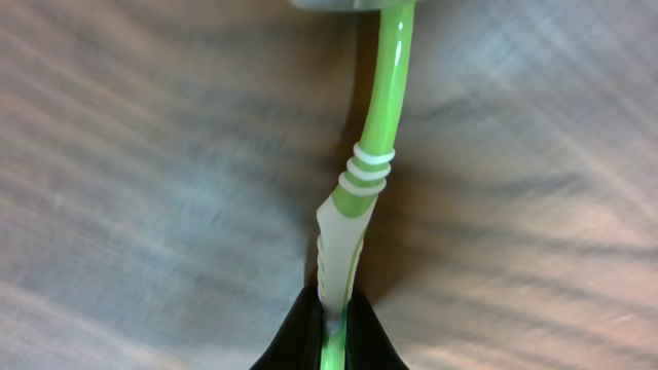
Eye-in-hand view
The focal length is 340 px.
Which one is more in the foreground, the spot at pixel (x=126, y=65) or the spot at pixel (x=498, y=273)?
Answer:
spot at pixel (x=126, y=65)
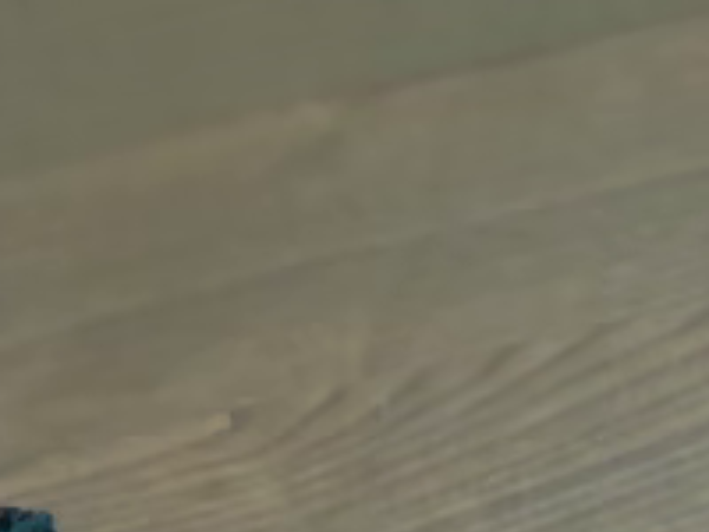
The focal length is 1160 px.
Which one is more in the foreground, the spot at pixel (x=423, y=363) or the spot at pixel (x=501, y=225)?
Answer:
spot at pixel (x=423, y=363)
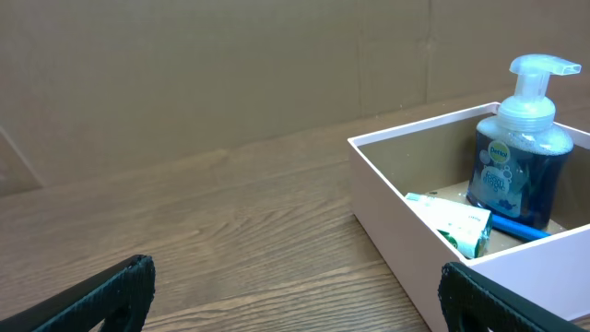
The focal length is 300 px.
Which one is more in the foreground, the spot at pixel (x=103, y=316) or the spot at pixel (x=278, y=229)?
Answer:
spot at pixel (x=103, y=316)
